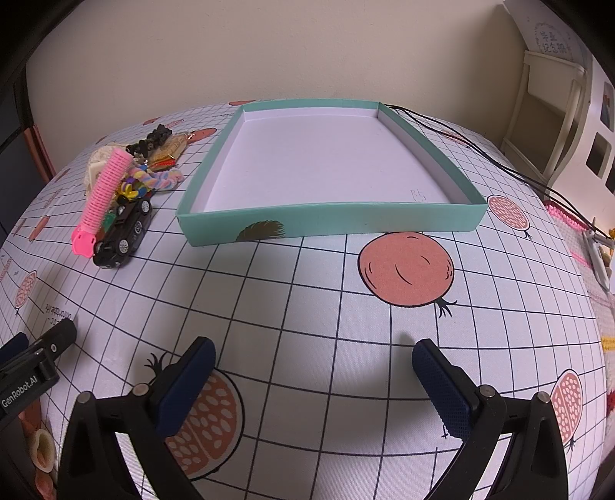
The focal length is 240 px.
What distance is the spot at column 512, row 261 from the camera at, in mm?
Its depth is about 151 mm.
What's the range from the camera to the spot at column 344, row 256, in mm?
151 mm or so.
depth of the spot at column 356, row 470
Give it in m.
It's roughly 0.078 m from the lens.
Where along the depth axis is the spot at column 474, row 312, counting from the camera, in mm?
Estimated at 125 mm.
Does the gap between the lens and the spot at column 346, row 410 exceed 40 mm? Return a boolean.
true
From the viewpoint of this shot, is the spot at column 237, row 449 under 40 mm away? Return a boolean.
false
